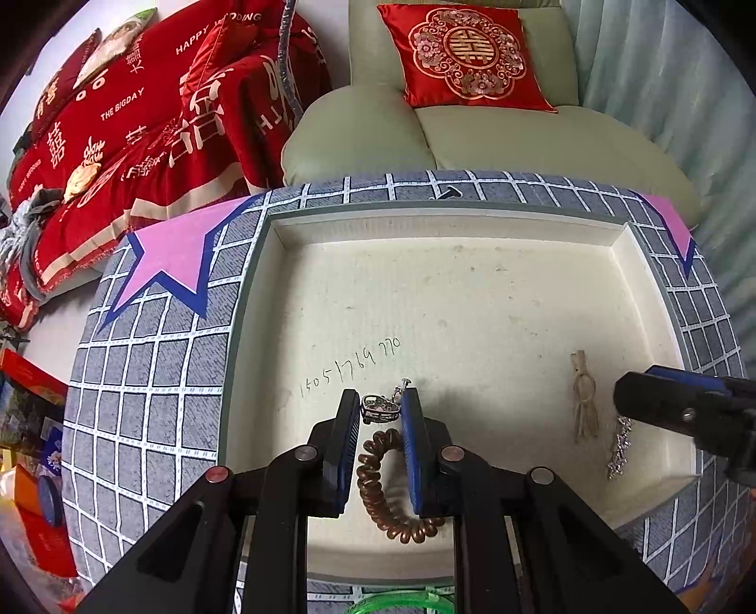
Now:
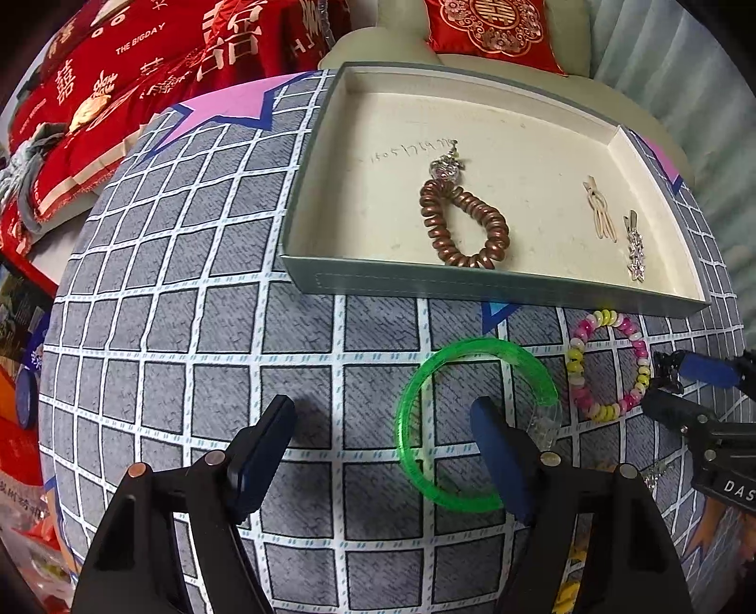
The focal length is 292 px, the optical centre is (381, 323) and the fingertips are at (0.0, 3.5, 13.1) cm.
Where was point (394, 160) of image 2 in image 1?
[325, 389]
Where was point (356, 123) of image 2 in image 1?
[286, 318]
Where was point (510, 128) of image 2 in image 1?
[481, 281]
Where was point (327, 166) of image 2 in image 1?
[255, 400]
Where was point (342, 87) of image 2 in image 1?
[272, 247]
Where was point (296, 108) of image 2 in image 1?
[230, 280]
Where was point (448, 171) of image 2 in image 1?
[387, 413]
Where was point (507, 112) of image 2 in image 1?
[479, 242]
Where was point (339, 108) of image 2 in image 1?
[268, 289]
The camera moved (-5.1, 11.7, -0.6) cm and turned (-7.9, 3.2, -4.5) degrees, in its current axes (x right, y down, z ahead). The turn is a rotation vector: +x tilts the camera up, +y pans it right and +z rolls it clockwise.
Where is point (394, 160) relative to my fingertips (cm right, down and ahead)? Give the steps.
Match in image 1: (325, 389)
Lens distortion: too large to triangulate
Estimated depth ~ 16.7 cm
Right of the camera ~ 0.8 cm
Down from the camera ~ -10.5 cm
Offset = (right, down, depth) - fingertips = (0.8, -10.5, 16.7) - (0.0, 3.5, 13.1) = (0.8, -14.0, 3.6) cm
Would closing now pinch that exact spot? no
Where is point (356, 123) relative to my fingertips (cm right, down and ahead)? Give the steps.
Match in image 1: (286, 318)
Lens distortion: too large to triangulate
Estimated depth ~ 18.2 cm
Right of the camera ~ -1.9 cm
Down from the camera ~ -15.1 cm
Offset = (right, down, depth) - fingertips = (-1.9, -15.1, 18.2) - (0.0, 3.5, 13.1) = (-1.9, -18.6, 5.1) cm
Would closing now pinch that exact spot? no
